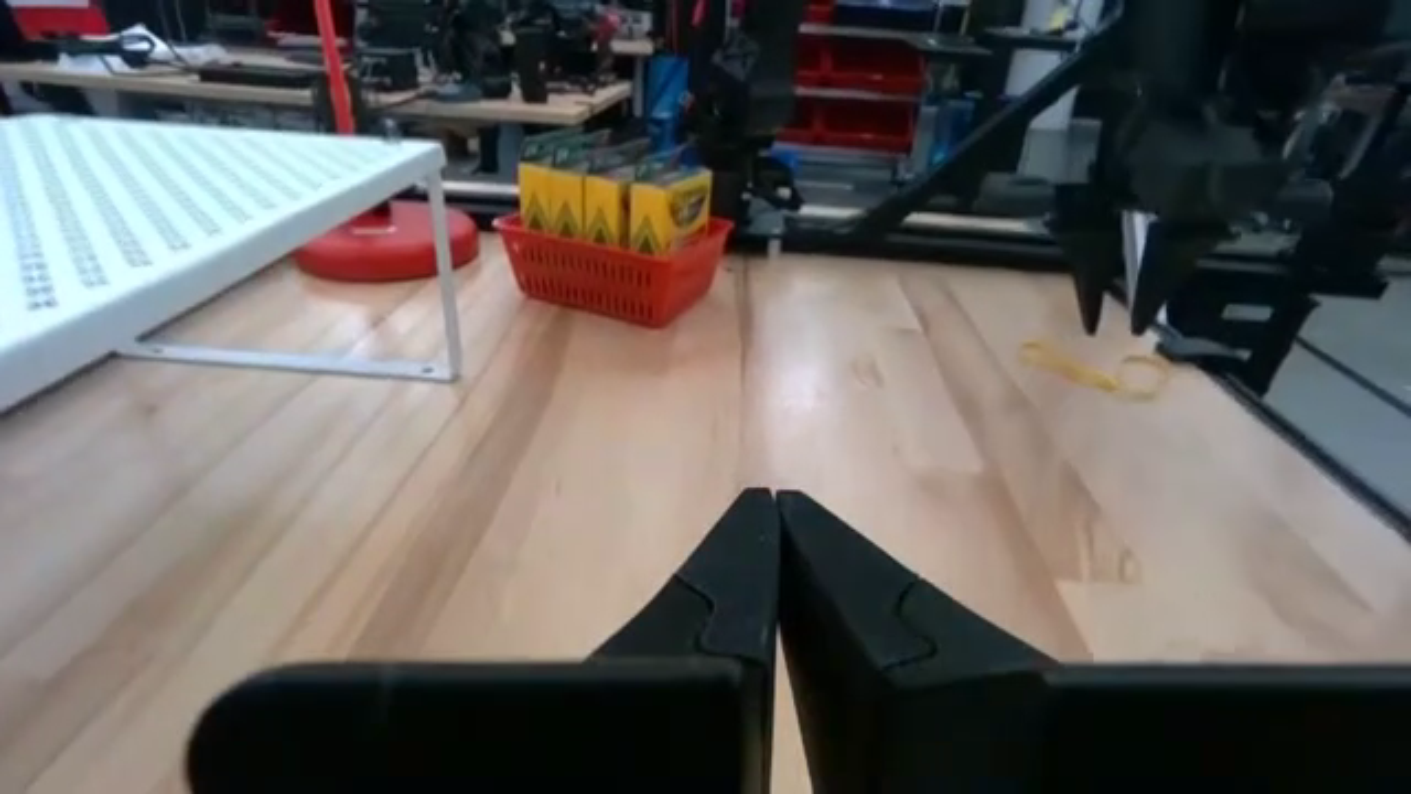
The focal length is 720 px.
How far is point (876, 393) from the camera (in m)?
0.451
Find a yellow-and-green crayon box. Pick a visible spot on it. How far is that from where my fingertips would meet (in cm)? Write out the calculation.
Where the fingertips would meet: pixel (777, 528), depth ≈ 11.0 cm
Yellow-and-green crayon box: pixel (669, 197), depth ≈ 48.2 cm
Forward = object depth - fingertip depth = 48.2 - 11.0 = 37.2 cm
Right of the fingertips ≈ -3.9 cm
Down from the fingertips ≈ -15.8 cm
Straight-line distance = √(forward² + right² + down²) = √(37.2² + (-3.9)² + (-15.8)²) = 40.6 cm
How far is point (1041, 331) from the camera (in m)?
0.553
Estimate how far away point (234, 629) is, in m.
0.263
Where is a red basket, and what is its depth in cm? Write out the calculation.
Position in the image: (580, 274)
Opposite edges: (513, 269), (712, 274)
Span in pixels = √((712 - 513)² + (274 - 269)²) = 199 px
Physical span ≈ 15.1 cm
Depth = focal length × physical span / span in pixels = 720 × 15.1 / 199 = 54.6 cm
